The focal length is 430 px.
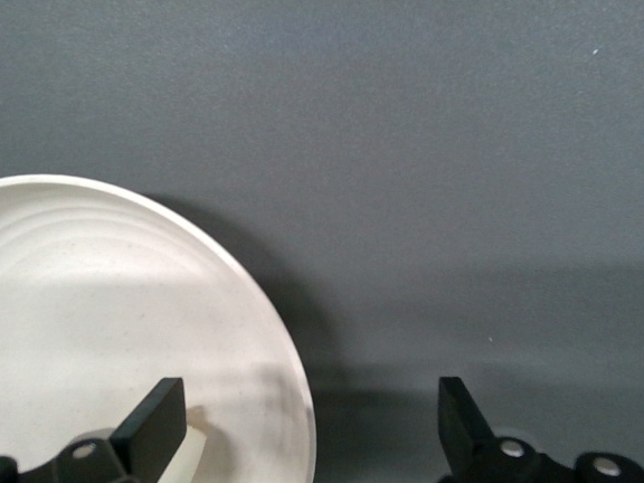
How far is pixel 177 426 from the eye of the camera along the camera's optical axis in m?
0.147

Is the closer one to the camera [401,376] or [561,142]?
[561,142]

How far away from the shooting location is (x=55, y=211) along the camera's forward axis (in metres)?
0.184

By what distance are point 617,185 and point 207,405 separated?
0.192 meters

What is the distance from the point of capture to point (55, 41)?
0.182m

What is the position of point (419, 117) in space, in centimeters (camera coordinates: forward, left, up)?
(16.7, -3.8, 4.8)

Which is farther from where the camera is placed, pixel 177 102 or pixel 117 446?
pixel 177 102

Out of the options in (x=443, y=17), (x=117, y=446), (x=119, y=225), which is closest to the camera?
(x=117, y=446)

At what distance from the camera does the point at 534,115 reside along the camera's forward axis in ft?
0.530

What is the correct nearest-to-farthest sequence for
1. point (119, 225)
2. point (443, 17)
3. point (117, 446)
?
1. point (117, 446)
2. point (443, 17)
3. point (119, 225)

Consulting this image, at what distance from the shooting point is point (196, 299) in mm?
183

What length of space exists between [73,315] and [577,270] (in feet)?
0.719

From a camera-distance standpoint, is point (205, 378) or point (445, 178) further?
point (205, 378)

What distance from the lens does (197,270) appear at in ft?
0.587

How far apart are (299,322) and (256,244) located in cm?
3.9

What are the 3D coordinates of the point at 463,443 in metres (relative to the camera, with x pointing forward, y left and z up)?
(0.117, -0.039, -0.055)

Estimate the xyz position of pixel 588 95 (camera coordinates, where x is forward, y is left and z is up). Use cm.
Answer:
(15.8, -10.0, 5.5)

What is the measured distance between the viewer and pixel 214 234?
18.7 cm

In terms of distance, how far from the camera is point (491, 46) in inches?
6.27

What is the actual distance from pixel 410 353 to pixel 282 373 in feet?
0.181

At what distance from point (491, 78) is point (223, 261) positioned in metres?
0.125

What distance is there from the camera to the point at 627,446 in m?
0.179

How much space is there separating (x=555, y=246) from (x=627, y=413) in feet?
0.258
